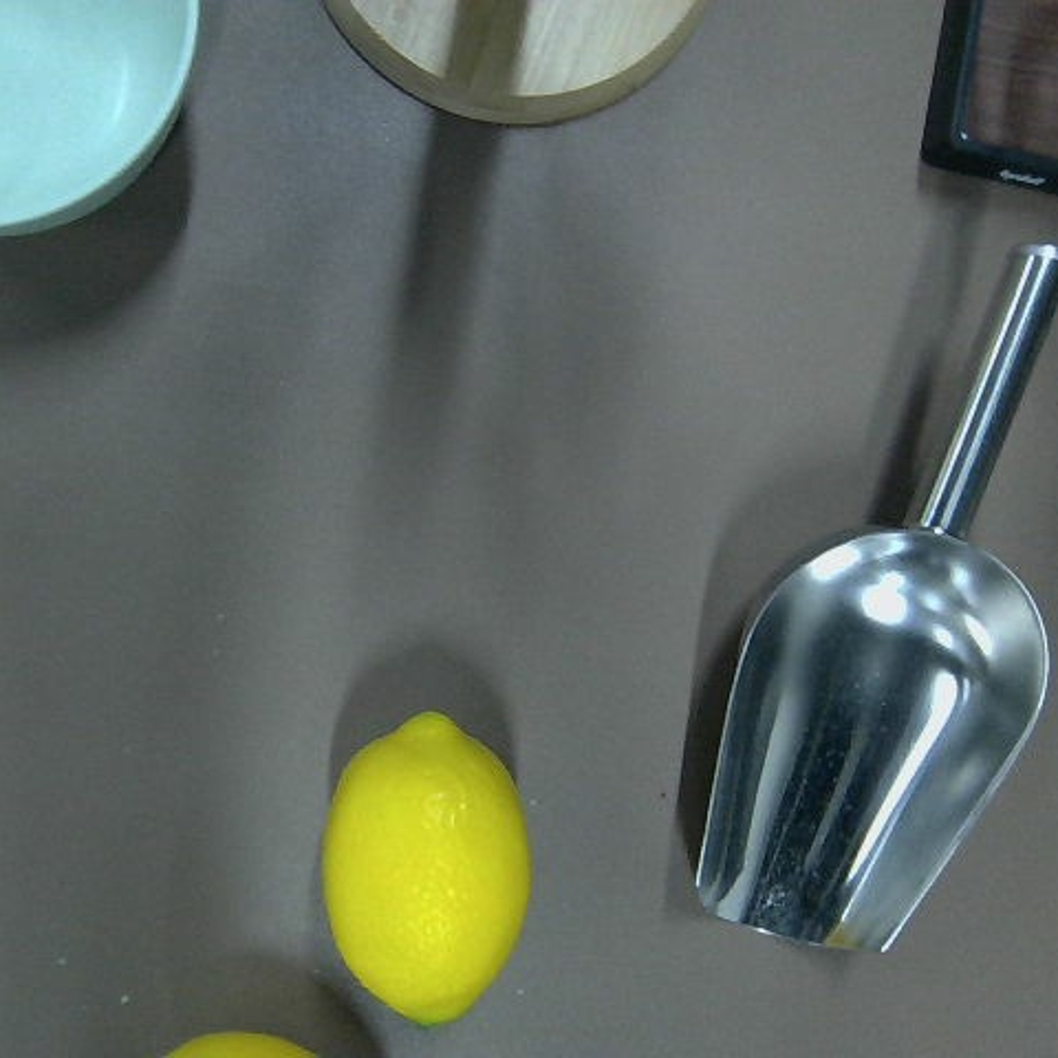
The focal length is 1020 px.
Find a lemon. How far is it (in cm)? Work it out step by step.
Location: (426, 869)
Endpoints: (322, 868), (530, 868)
Span in pixels = 530 − 322 = 208 px
Physical span ≈ 6.2 cm
Depth = focal length × physical span / span in pixels = 1020 × 6.2 / 208 = 30.4 cm
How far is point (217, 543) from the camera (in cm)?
35.2
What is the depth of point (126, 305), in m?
0.353
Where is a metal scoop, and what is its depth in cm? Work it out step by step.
Location: (893, 662)
Endpoints: (836, 547), (1043, 685)
Span in pixels = √((1043 − 836)² + (685 − 547)²) = 249 px
Physical span ≈ 7.9 cm
Depth = focal length × physical span / span in pixels = 1020 × 7.9 / 249 = 32.4 cm
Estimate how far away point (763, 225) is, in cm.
36.7
